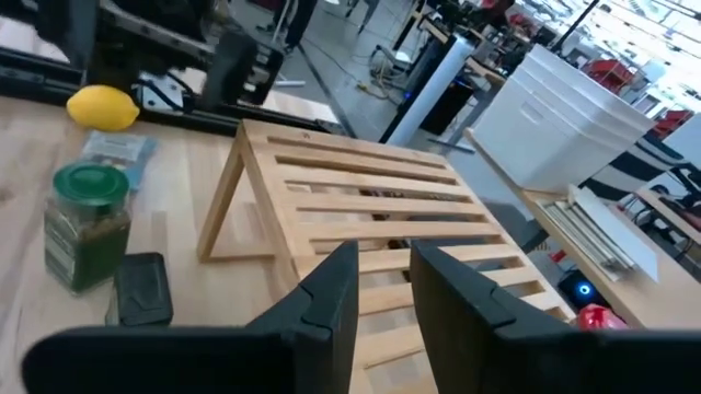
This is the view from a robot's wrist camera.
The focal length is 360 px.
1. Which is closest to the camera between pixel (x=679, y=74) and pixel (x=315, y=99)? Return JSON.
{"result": "pixel (x=315, y=99)"}
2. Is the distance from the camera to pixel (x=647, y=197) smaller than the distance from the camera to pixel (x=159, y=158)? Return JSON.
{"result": false}
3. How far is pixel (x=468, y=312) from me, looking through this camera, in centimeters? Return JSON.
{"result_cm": 6.5}
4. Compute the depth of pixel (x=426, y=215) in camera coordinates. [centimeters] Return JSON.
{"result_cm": 31.6}
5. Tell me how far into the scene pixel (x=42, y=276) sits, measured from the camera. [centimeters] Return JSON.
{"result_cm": 28.8}
